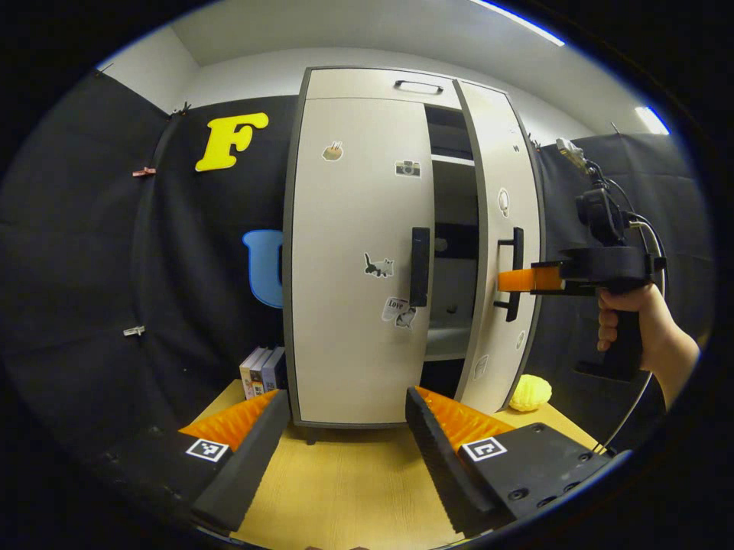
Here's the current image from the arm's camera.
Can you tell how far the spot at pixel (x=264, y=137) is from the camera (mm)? 743
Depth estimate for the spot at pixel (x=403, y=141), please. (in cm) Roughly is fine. 40
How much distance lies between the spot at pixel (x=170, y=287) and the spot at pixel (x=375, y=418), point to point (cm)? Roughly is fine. 90
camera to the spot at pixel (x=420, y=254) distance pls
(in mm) 390
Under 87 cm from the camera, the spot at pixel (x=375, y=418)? yes
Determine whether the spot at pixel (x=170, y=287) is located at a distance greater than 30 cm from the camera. yes
